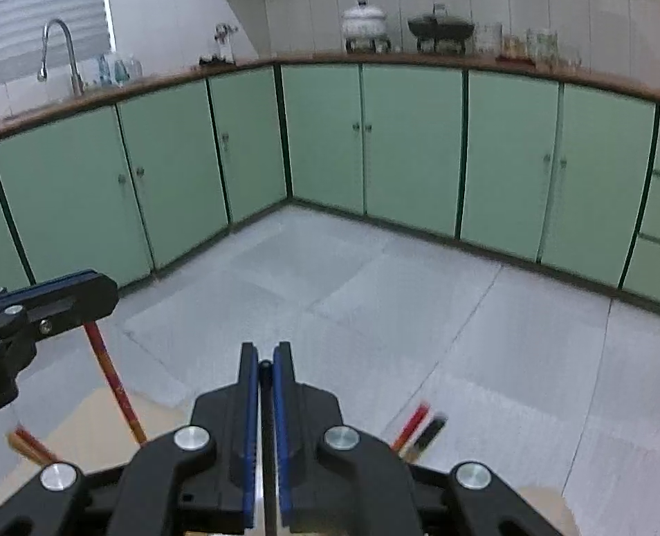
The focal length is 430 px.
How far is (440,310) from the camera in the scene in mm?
1428

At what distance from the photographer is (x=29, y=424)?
3.135ft

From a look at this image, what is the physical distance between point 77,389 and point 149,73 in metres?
1.58

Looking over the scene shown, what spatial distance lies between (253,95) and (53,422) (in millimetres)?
1574

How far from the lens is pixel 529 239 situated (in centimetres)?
152.6

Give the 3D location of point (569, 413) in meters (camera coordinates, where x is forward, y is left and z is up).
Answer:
(0.995, -0.676, -0.398)

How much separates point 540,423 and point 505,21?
65.37 inches

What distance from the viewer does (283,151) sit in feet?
6.83

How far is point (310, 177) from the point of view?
2.08m

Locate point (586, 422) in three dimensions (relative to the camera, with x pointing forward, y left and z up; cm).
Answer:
(95.4, -71.7, -41.9)

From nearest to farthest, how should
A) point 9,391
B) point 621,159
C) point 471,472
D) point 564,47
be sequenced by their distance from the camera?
point 471,472
point 9,391
point 621,159
point 564,47

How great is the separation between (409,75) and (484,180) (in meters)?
0.49

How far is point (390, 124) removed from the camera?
5.496ft

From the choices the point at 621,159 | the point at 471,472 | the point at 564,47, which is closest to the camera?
the point at 471,472

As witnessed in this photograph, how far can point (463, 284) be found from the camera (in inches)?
61.07

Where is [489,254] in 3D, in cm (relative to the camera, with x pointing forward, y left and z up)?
(169.1, -67.0, 5.0)

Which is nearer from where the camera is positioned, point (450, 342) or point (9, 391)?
point (9, 391)

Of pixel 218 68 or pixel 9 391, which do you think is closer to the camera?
pixel 9 391

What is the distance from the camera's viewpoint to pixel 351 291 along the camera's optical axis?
1546 mm

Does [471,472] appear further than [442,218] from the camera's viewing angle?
No

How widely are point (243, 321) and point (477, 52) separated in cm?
138.7

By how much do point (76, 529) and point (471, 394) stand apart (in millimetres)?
1175

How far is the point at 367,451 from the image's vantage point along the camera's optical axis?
3.03 inches
